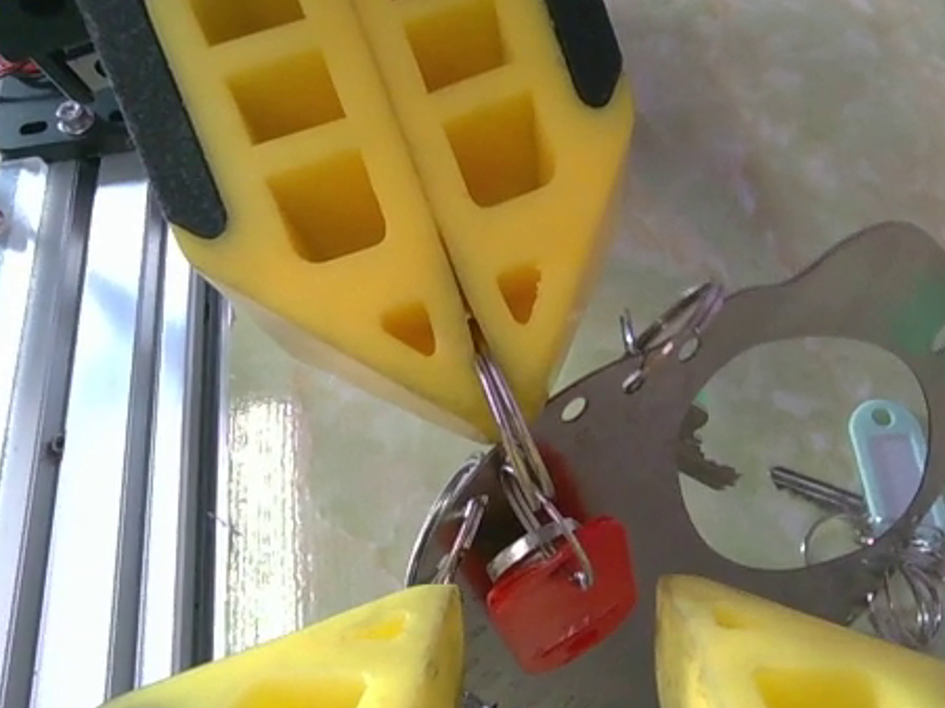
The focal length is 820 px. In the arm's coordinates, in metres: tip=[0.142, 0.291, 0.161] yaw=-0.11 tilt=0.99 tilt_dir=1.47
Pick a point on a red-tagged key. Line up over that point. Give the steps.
Red-tagged key: at (550, 618)
Going straight down, the gripper lands at: (560, 643)
Offset right in the image ≈ -0.001 m
Offset up in the image ≈ 0.003 m
Image right, in the arm's axes = (cos(yaw), sin(yaw)) = (cos(-0.11), sin(-0.11)) = (0.994, -0.110)
Image up, in the arm's axes = (-sin(yaw), cos(yaw)) = (0.110, 0.994)
Move = offset right · image right + offset up · image up = -0.001 · (0.994, -0.110) + 0.003 · (0.110, 0.994) = (-0.001, 0.003) m
Goal = tip + move = (0.142, 0.291) + (-0.001, 0.003) = (0.141, 0.294) m
Distance to move = √((-0.001)² + 0.003²) = 0.003 m
Lined up to begin with (within 0.02 m)? 0.003 < 0.02, so yes
